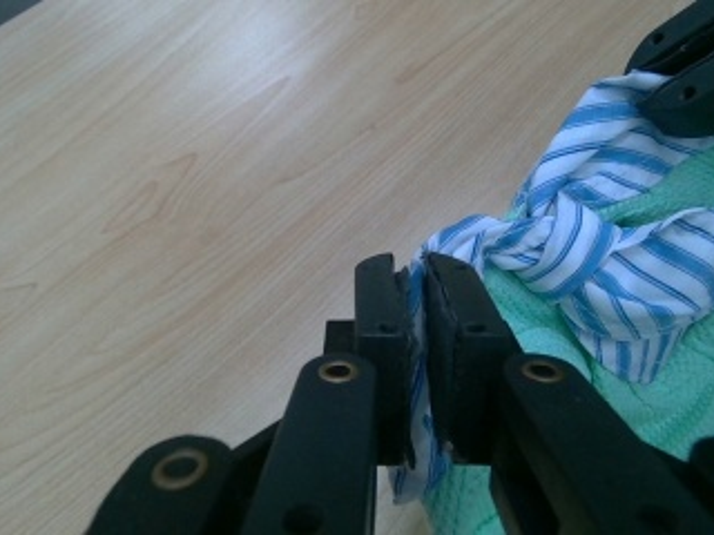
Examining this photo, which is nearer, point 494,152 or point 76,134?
point 494,152

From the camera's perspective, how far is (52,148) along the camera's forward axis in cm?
26.5

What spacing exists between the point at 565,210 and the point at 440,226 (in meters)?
0.106

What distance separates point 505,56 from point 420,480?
0.849 ft

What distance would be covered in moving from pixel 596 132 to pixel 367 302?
7.6 centimetres

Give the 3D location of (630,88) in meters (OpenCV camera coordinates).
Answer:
(0.071, -0.046, 0.124)

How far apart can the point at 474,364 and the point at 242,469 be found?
0.037m

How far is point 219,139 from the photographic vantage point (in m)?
0.260

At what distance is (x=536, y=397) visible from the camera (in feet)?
0.209

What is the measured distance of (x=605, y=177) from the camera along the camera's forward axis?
127 millimetres

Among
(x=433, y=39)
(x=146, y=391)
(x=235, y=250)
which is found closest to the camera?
(x=146, y=391)

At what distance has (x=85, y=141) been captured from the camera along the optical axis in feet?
0.872

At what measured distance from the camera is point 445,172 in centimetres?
24.3

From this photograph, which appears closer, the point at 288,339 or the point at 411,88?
the point at 288,339

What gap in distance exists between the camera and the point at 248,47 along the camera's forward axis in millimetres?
293

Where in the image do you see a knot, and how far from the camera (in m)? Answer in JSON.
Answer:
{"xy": [545, 239], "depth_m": 0.119}

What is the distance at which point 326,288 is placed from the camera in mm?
217

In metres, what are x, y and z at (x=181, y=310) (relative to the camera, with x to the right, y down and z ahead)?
(-0.078, 0.019, 0.216)
